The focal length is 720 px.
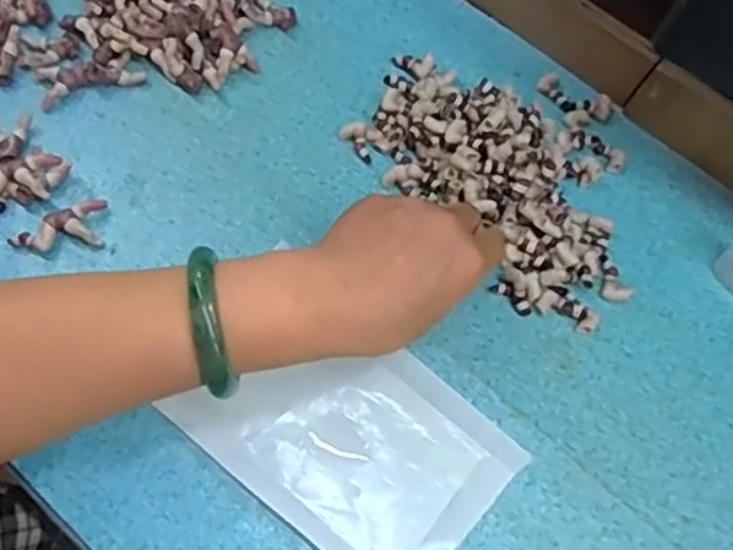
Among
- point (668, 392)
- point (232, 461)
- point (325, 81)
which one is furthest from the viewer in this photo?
point (325, 81)

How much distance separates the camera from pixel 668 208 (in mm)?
477

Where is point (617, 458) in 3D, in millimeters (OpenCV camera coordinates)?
(139, 102, 421)

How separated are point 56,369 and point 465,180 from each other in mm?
259

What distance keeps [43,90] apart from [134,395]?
9.68 inches

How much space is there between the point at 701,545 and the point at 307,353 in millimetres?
246

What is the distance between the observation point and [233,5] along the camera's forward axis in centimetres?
47.6

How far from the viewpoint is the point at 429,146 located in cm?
46.0

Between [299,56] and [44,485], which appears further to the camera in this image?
[299,56]

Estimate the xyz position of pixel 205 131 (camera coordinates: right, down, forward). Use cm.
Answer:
(-10.6, -9.4, 46.4)

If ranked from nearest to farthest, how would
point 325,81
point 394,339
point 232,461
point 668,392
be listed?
point 394,339
point 232,461
point 668,392
point 325,81

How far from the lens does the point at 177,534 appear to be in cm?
38.2

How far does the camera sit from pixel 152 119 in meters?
0.463

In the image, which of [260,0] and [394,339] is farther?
[260,0]

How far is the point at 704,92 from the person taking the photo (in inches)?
17.66

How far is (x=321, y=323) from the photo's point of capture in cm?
33.6

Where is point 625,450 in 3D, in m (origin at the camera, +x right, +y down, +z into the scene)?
(0.145, 0.098, 0.423)

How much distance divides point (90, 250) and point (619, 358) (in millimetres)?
323

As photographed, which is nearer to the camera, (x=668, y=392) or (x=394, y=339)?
(x=394, y=339)

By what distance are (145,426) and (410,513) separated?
15.3 cm

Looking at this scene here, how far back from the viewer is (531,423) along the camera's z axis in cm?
42.2

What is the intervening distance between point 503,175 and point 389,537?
0.221 meters

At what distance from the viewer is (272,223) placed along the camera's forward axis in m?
0.444
